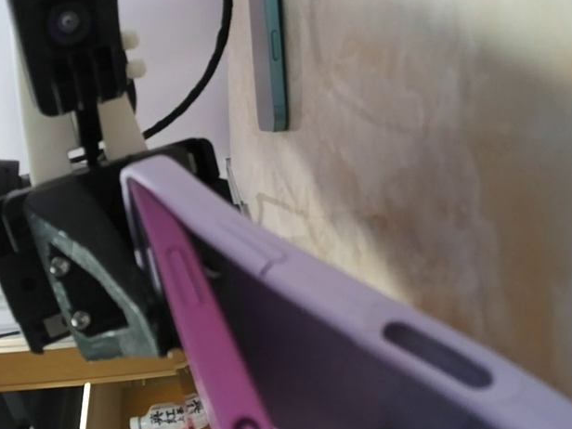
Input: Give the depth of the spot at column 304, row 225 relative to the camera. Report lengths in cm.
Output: 26.5 cm from the camera.
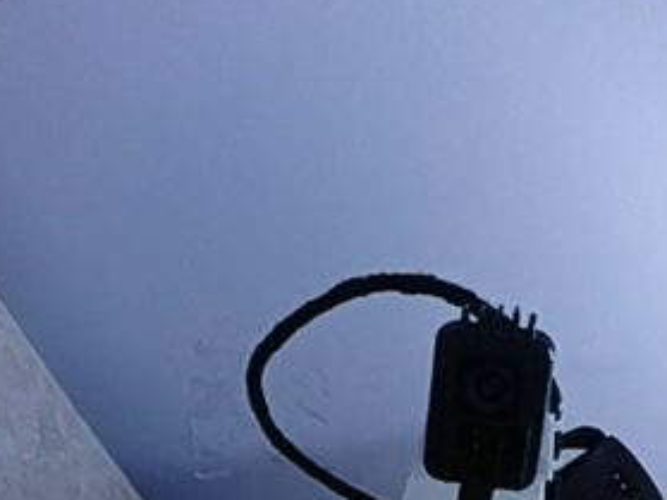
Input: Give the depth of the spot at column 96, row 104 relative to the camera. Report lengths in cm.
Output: 78.3 cm from the camera.
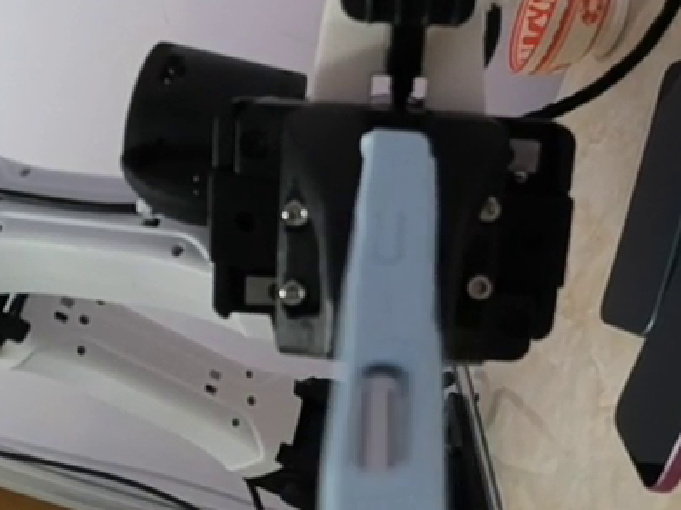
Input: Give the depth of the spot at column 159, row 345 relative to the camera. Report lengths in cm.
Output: 53.8 cm from the camera.
